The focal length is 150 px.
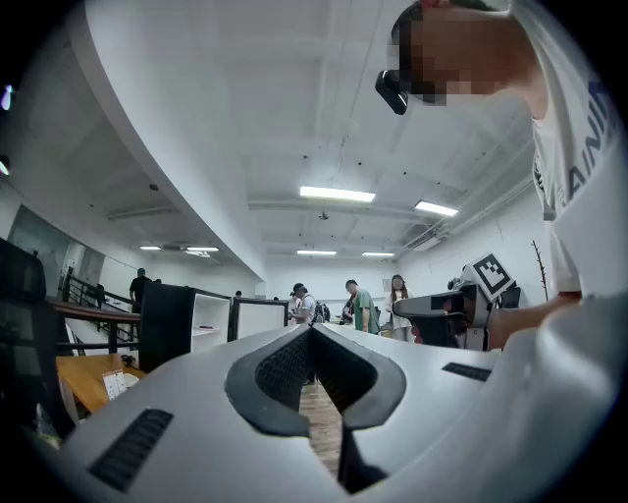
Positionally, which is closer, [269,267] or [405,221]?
[405,221]

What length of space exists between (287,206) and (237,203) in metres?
1.129

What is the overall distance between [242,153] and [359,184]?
244.1 centimetres

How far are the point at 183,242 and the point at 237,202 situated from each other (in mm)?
3273

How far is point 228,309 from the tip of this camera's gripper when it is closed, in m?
0.996

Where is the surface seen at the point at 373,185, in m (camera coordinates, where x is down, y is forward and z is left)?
(-1.498, 3.021, -1.382)

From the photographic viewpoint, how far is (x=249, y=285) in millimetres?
5051

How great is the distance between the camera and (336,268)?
18.736 feet

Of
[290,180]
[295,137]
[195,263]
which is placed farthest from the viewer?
[195,263]

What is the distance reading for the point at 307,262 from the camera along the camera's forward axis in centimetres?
570.5

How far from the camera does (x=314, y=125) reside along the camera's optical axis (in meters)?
1.916

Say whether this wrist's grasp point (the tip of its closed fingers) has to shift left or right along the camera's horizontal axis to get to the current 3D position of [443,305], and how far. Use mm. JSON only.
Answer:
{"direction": "right", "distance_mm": 176}

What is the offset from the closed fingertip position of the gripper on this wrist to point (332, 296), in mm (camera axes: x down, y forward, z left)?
(1577, 5220, -753)

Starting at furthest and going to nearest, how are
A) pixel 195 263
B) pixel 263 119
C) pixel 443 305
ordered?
pixel 195 263 → pixel 263 119 → pixel 443 305

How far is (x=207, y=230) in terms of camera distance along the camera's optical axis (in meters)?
1.860

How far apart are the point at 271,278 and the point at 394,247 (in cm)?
487.1

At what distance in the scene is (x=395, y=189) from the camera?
306.5 centimetres

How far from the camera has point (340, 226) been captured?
4.364 m

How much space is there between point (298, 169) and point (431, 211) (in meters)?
3.729

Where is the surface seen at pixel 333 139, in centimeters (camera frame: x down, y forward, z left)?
(-189.9, 212.9, -36.3)

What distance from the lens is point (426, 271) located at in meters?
4.469

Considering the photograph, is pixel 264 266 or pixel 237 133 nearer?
pixel 237 133

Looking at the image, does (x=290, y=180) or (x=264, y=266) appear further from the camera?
(x=264, y=266)

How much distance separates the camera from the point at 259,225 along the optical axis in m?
4.186

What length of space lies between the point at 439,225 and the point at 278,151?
14.974ft

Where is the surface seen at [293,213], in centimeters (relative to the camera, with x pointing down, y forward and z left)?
(-100.2, 378.5, 45.9)

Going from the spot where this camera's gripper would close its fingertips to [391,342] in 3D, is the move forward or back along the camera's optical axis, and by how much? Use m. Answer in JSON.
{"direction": "back", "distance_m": 0.041}
